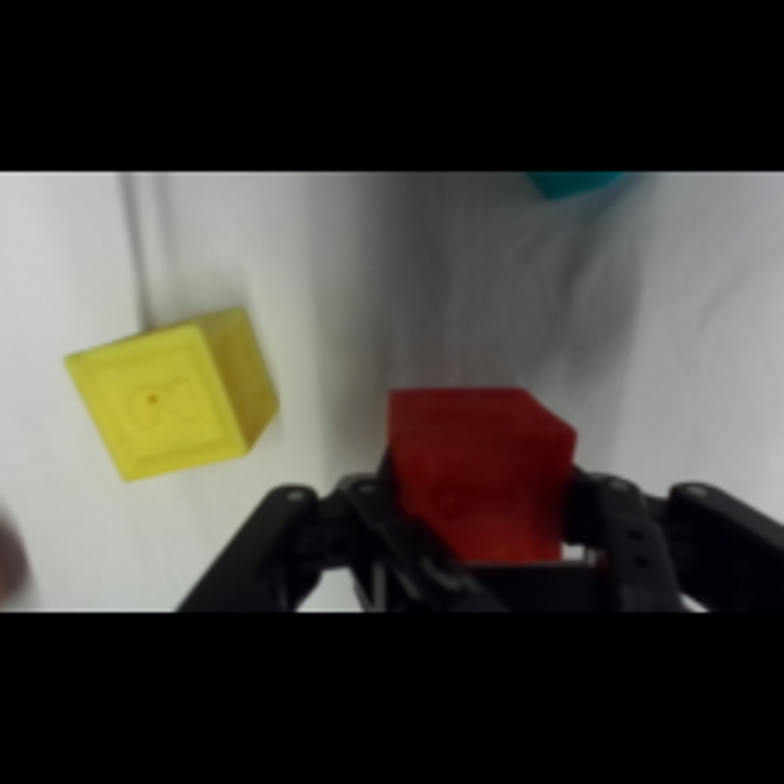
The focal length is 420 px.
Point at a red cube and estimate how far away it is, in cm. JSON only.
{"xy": [477, 474], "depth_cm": 12.5}
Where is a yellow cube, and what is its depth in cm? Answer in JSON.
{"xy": [173, 393], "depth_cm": 16.7}
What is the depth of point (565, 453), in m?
0.13
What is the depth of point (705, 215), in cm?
18.9
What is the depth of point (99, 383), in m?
0.16
